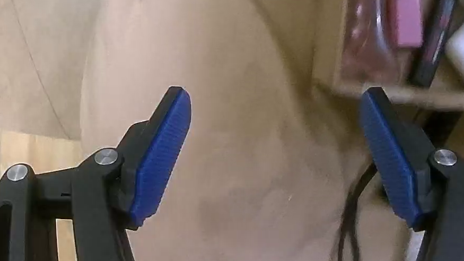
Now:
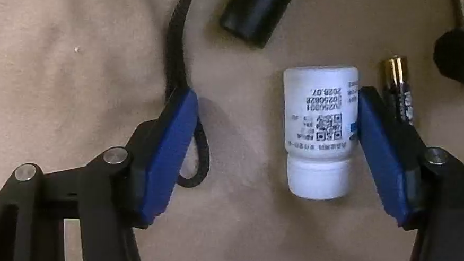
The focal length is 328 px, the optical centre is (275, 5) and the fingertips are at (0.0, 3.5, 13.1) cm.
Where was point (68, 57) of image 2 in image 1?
[281, 200]
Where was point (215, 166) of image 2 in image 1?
out of view
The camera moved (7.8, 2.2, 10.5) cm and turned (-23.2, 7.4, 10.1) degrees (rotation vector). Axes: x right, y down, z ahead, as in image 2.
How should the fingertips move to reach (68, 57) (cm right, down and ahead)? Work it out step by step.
In image 1: (281, 200)
Lens distortion: too large to triangulate
Depth by eye ≈ 11.3 cm
Right of the camera ≈ -8.4 cm
Down from the camera ≈ 2.1 cm
Offset = (right, down, depth) - fingertips = (-8.4, 2.1, 11.3) - (0.0, 3.5, 13.1) = (-8.4, -1.4, -1.8) cm
Would the fingertips close on that exact spot? no
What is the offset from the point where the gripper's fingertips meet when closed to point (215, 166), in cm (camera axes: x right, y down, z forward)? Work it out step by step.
In image 1: out of view, so can't triangulate
Depth by eye ≈ 11.5 cm
Right of the camera ≈ -2.3 cm
Down from the camera ≈ 6.2 cm
Offset = (right, down, depth) - fingertips = (-2.3, 6.2, 11.5) - (0.0, 3.5, 13.1) = (-2.3, 2.7, -1.6) cm
Would the fingertips close on that exact spot? no
